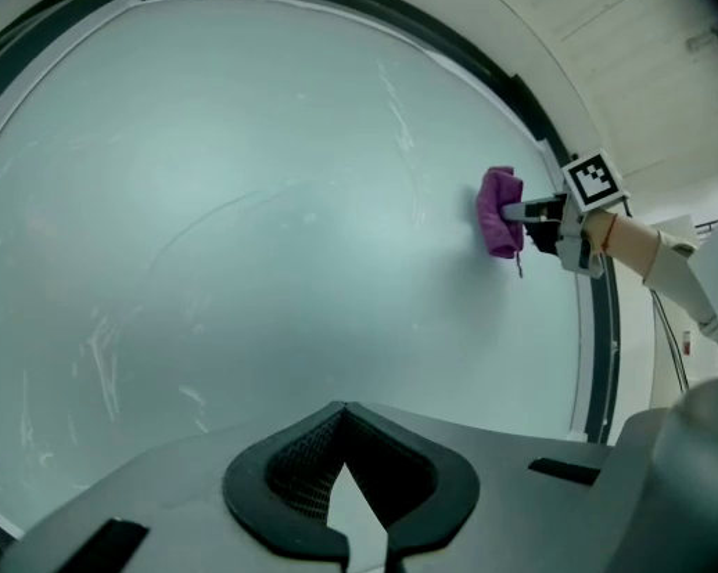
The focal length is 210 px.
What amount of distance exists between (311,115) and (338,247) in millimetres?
187

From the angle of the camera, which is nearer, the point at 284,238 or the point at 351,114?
the point at 284,238

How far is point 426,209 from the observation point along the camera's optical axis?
275 millimetres

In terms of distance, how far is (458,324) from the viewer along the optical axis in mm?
264

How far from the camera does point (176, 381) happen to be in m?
0.125

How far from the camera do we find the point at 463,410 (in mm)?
250

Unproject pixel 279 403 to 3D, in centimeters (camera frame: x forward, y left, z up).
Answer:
(15.8, 6.8, -10.3)

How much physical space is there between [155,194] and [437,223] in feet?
1.079

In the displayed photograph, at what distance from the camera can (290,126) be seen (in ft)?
0.694

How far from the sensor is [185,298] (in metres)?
0.140

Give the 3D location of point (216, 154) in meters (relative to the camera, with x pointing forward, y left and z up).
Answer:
(0.170, 0.142, 0.141)

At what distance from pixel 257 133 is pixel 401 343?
0.286m

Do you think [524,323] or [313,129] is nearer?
[313,129]

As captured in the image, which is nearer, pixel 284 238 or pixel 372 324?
pixel 284 238

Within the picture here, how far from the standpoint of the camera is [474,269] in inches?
11.78

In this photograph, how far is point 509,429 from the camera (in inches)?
11.82

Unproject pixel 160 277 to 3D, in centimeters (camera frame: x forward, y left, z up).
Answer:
(13.3, 16.7, 1.1)

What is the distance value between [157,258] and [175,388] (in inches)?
4.48

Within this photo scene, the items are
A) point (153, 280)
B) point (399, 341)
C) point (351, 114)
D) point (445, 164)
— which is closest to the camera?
point (153, 280)

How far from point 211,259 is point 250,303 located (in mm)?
53

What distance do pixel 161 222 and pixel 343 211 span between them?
0.589ft

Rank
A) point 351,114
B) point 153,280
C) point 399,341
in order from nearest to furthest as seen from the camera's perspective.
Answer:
1. point 153,280
2. point 399,341
3. point 351,114

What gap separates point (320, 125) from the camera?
0.754 ft
